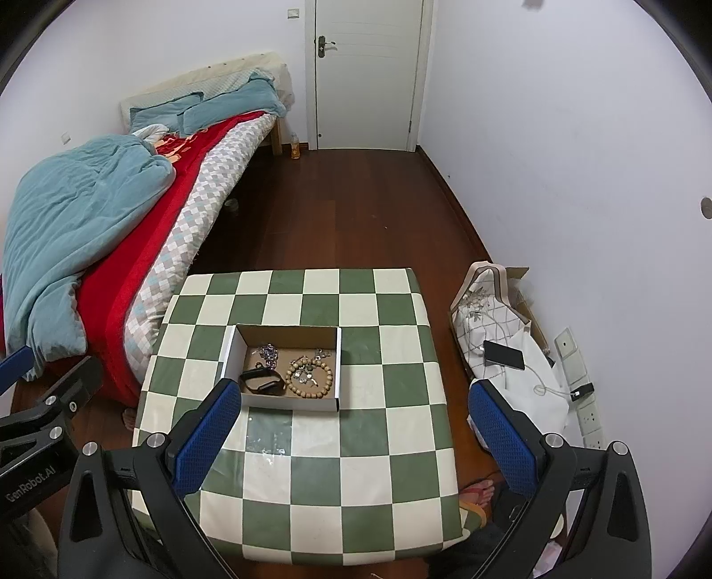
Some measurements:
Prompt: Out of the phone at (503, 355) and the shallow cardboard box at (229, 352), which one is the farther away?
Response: the phone

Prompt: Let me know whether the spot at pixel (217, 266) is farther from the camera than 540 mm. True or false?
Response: true

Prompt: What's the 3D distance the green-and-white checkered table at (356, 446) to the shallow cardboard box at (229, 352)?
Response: 239 mm

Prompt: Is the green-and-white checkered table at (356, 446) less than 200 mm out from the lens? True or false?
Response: false

